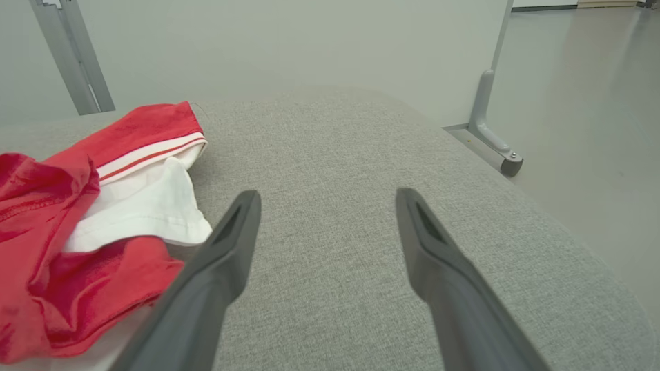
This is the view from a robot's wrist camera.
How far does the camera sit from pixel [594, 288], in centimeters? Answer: ~24.4 centimeters.
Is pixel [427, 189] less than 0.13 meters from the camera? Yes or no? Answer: No.
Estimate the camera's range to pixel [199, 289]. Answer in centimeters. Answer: ~7.3 centimeters.
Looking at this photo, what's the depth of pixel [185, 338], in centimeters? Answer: ~6.4 centimeters.
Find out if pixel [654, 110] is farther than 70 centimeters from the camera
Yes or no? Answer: Yes.
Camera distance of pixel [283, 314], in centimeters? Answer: ~20.8 centimeters.
